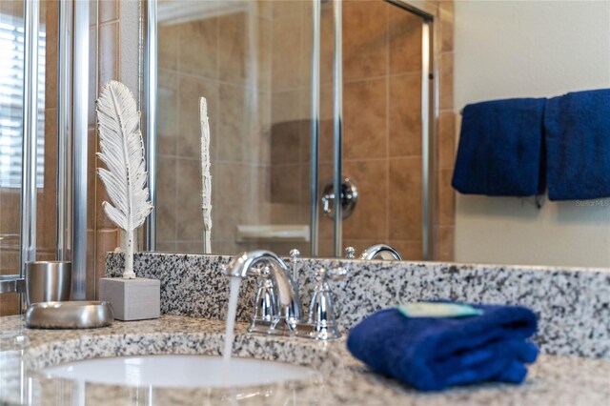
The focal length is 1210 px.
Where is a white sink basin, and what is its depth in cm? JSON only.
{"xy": [179, 372], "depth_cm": 169.9}
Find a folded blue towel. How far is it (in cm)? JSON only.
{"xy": [448, 347], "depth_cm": 136.2}
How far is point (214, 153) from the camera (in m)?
2.08
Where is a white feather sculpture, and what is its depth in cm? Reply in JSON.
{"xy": [122, 162], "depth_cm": 190.9}
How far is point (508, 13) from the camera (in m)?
1.60
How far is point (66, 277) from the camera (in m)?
1.95
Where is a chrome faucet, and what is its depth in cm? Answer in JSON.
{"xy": [286, 297], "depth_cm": 168.0}
